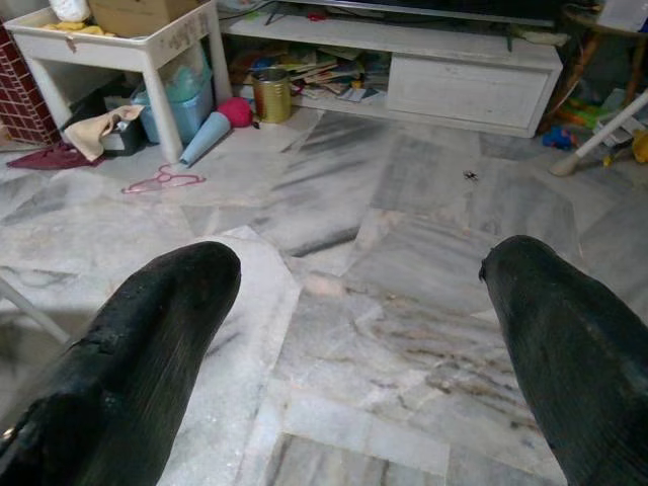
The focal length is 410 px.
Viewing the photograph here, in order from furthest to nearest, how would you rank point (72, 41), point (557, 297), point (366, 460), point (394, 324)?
point (72, 41), point (394, 324), point (366, 460), point (557, 297)

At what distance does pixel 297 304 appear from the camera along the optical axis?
3.241ft

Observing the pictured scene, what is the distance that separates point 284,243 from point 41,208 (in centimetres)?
75.6

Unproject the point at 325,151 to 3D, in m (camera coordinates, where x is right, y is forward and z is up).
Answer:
(0.003, 1.453, 0.302)

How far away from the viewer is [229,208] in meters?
1.238

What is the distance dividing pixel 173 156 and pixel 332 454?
106.4 centimetres

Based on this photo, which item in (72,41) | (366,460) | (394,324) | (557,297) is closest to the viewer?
(557,297)

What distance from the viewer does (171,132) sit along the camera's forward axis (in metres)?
1.350

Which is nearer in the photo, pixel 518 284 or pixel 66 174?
pixel 518 284

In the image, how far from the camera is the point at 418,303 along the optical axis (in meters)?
0.993

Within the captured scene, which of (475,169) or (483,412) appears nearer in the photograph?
(483,412)

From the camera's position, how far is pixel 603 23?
132.7cm

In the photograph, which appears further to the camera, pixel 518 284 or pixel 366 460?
pixel 366 460

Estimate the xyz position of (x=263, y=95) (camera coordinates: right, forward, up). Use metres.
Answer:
(-0.226, 1.538, 0.528)

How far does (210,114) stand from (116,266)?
707 mm

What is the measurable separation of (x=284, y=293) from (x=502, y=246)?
0.932m

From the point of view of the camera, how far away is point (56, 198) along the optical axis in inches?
49.93

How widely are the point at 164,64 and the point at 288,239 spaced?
0.658 m

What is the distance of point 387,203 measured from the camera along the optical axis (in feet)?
4.120

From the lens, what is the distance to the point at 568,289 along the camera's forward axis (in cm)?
7.5

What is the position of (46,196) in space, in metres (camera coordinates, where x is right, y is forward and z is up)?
(-0.861, 1.272, 0.125)

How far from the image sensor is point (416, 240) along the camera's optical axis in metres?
1.144

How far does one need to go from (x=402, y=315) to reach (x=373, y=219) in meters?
0.335
